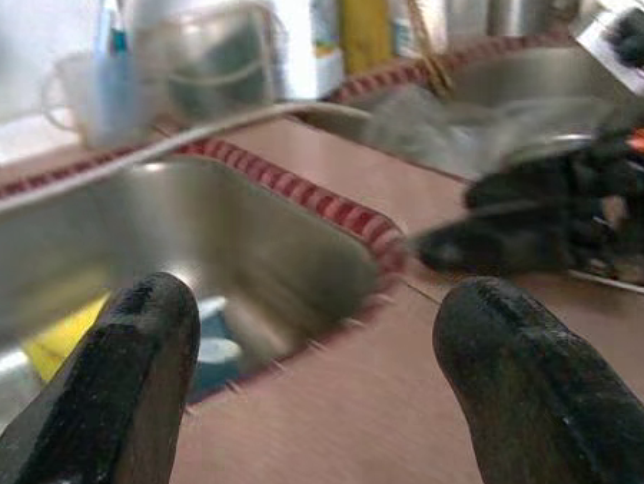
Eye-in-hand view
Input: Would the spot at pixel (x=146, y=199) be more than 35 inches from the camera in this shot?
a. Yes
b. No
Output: b
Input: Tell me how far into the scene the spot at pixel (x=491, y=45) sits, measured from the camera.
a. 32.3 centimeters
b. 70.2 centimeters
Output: b
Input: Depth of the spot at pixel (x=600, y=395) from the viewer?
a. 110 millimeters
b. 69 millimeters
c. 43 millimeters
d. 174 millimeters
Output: b
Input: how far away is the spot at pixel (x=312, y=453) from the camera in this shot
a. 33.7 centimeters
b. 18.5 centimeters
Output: b
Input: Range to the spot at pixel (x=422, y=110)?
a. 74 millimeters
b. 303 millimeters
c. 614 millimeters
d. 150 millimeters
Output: c
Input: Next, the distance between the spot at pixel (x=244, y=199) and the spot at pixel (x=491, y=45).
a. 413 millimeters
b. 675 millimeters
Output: a
